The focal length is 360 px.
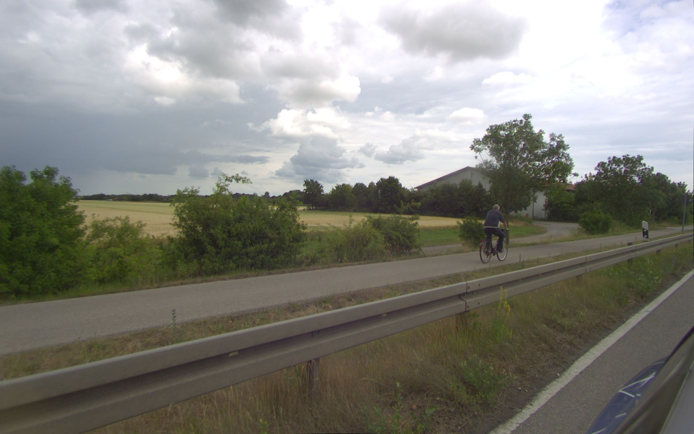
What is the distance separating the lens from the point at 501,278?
8645 millimetres

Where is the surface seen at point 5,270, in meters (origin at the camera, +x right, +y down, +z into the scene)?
(-5.83, 0.96, 6.21)

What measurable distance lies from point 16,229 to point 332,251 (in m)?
8.21

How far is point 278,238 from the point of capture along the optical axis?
390 inches

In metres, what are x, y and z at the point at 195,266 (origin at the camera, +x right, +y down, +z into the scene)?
(-3.56, 1.24, 8.66)

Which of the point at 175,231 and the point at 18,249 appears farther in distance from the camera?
the point at 175,231

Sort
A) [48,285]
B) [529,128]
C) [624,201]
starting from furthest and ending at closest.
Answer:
[624,201], [529,128], [48,285]

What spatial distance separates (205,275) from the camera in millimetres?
8654

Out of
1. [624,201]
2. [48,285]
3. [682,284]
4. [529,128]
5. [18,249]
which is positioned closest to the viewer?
[18,249]

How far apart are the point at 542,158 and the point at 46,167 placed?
19724mm

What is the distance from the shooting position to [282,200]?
9910 millimetres

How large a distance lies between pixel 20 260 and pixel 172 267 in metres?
3.16

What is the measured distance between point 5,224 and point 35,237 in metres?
0.47

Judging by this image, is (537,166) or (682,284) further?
(537,166)

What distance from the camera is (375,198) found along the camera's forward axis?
2928 inches

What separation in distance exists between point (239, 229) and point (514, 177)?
1392 cm

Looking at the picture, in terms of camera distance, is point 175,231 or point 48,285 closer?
point 48,285

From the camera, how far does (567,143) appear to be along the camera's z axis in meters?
18.5

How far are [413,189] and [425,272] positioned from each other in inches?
2425

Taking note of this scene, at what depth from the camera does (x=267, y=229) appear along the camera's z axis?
9780 mm

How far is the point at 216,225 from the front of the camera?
29.7 feet

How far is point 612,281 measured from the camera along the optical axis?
6486mm

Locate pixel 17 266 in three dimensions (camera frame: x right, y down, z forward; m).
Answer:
(-5.81, 0.92, 6.41)
